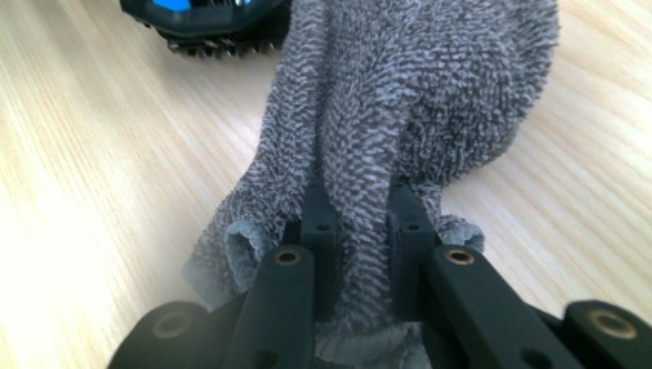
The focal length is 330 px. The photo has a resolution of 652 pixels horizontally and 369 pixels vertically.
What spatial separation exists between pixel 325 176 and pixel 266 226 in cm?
2.1

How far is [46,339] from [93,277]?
0.085 feet

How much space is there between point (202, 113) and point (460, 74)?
0.352 feet

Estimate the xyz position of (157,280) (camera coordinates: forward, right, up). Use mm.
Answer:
(127, -64, -36)

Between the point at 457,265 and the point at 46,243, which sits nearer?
the point at 457,265

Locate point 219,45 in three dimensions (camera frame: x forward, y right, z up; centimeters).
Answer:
(14.5, -4.6, 6.1)

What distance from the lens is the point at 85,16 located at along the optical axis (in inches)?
6.54

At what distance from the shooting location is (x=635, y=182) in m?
0.12

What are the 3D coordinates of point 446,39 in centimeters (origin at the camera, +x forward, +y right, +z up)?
(8.2, 3.0, 3.6)

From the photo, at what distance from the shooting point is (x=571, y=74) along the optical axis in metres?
0.14

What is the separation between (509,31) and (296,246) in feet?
0.26

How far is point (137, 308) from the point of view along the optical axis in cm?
12.4

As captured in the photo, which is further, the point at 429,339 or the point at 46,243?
the point at 46,243

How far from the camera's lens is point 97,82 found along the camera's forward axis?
0.506ft

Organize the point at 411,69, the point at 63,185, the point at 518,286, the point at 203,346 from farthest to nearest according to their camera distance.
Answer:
1. the point at 63,185
2. the point at 518,286
3. the point at 411,69
4. the point at 203,346

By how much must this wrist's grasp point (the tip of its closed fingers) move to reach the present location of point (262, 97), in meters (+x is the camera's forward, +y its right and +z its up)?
(0.032, -0.036, 0.046)

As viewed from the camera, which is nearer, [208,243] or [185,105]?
[208,243]

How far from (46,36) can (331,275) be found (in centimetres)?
19.2

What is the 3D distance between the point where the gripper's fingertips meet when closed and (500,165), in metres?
0.06

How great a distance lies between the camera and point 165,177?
0.452ft

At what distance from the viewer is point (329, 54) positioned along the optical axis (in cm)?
9.6

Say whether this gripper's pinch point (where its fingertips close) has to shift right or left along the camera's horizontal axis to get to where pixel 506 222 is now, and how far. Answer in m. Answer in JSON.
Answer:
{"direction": "right", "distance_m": 0.057}

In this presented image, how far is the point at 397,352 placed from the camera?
0.09m

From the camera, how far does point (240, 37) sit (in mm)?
139

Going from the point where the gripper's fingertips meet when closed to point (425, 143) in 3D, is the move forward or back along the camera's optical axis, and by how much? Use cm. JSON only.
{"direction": "back", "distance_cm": 2.2}

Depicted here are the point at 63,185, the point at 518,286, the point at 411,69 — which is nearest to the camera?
the point at 411,69

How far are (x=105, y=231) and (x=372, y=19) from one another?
0.13 meters
